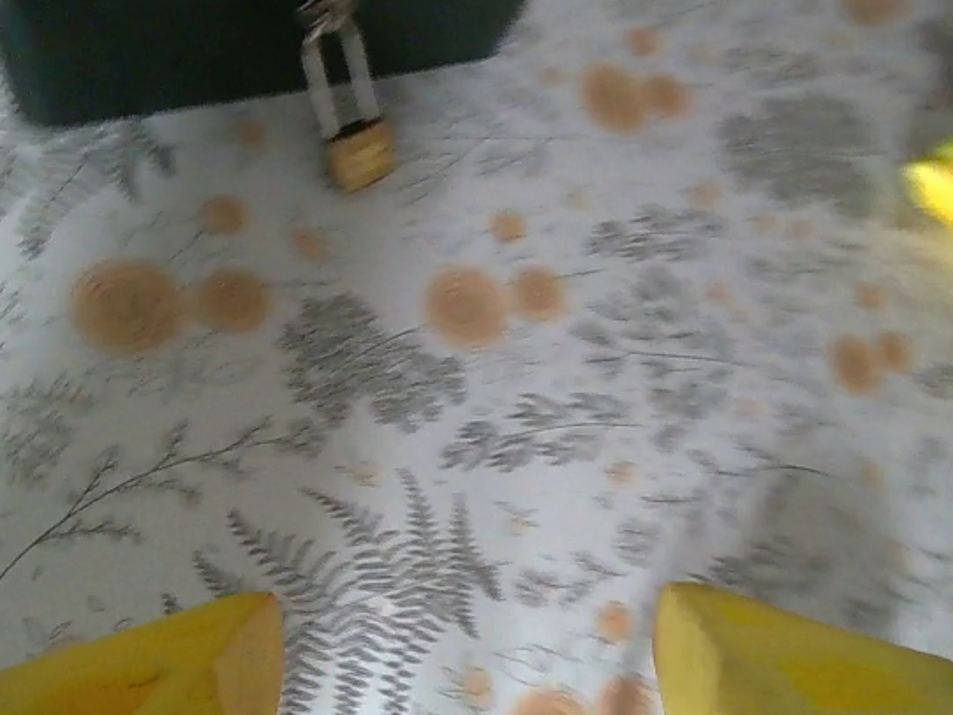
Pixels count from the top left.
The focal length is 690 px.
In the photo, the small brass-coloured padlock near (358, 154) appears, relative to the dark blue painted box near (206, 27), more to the right.
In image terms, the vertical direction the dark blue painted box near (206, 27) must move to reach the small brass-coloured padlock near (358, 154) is down.
